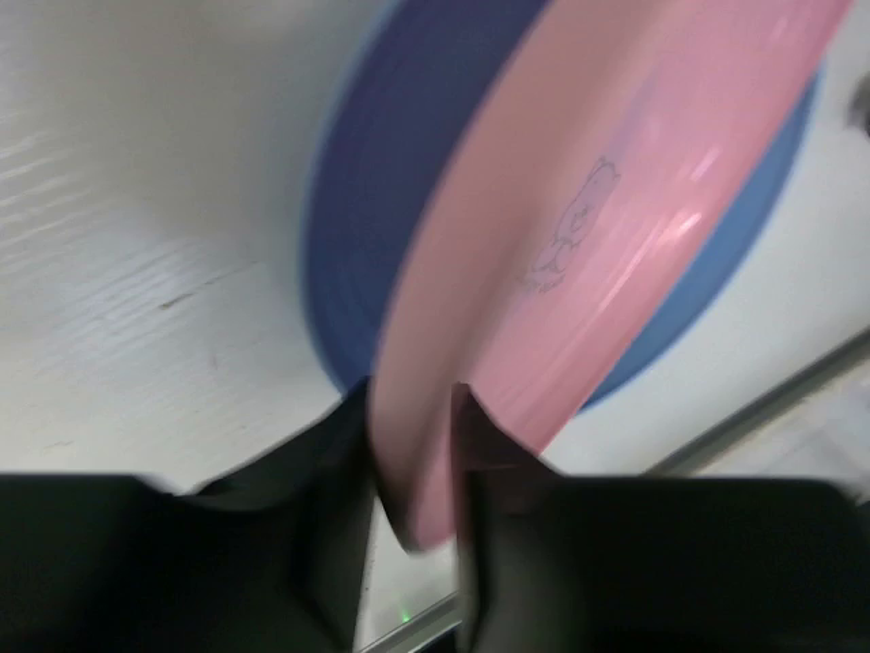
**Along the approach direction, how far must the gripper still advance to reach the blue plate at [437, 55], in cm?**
Roughly 6.8 cm

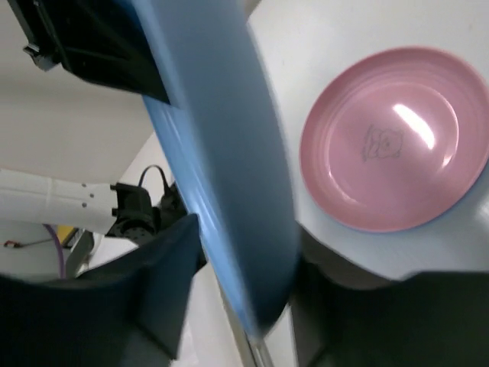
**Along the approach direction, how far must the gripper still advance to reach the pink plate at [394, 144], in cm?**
Roughly 16.6 cm

